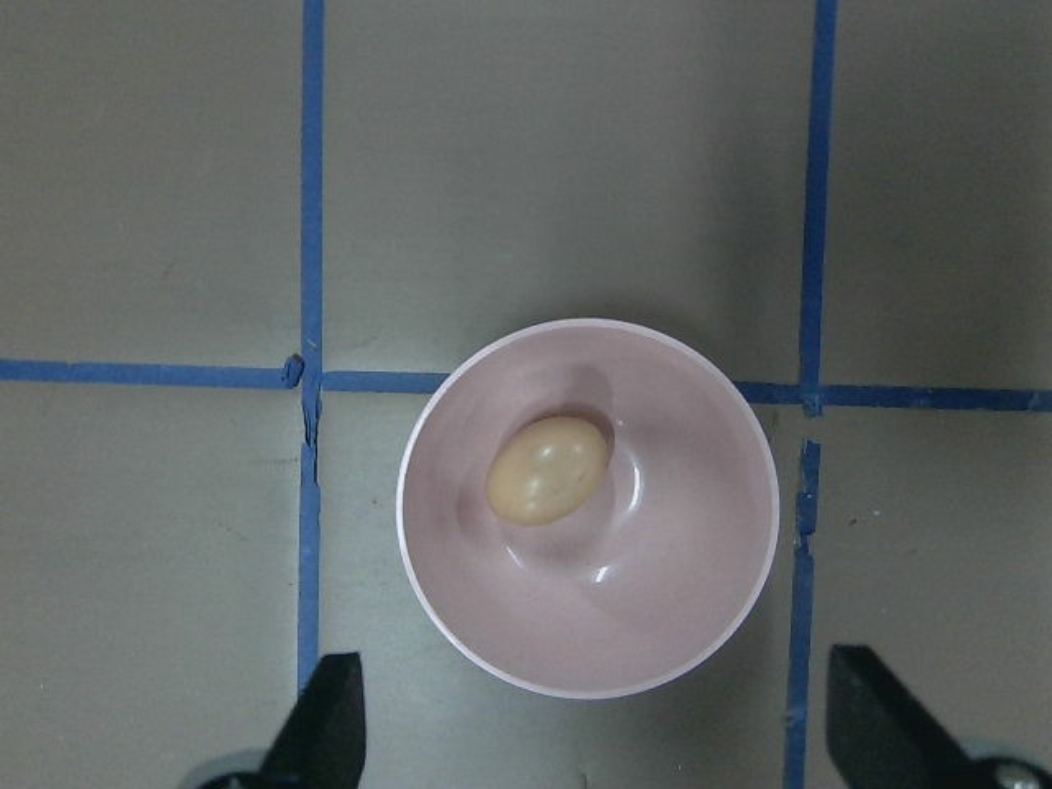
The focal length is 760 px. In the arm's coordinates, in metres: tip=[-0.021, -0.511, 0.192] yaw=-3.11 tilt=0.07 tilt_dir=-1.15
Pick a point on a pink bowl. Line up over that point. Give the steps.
Pink bowl: at (600, 604)
Where the gripper would land: (570, 514)
Gap right in the picture ≈ 0.014 m
Gap up in the picture ≈ -0.044 m
Picture right, in the arm's axes = (cos(yaw), sin(yaw)) = (cos(-3.11), sin(-3.11)) = (-1.000, -0.032)
Picture up, in the arm's axes = (-sin(yaw), cos(yaw)) = (0.032, -1.000)
Move = gap right * picture right + gap up * picture up = 0.014 * (-1.000, -0.032) + (-0.044) * (0.032, -1.000) = (-0.015, 0.044) m
Target = tip + move = (-0.021, -0.511) + (-0.015, 0.044) = (-0.036, -0.467) m
Length of the move = sqrt((-0.015)^2 + 0.044^2) = 0.046 m
Already lined up (within 0.02 m)? 0.046 >= 0.02, so no
